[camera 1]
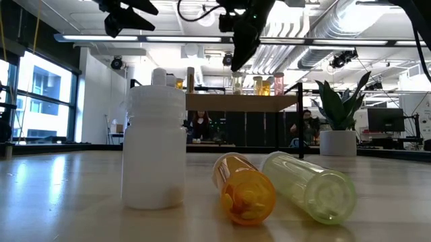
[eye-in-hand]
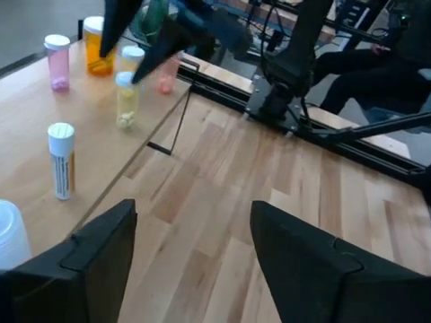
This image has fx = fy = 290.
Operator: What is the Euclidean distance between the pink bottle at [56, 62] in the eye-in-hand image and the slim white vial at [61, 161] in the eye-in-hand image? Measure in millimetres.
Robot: 176mm
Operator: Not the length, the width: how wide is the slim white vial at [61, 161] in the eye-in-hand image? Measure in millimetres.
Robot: 16mm
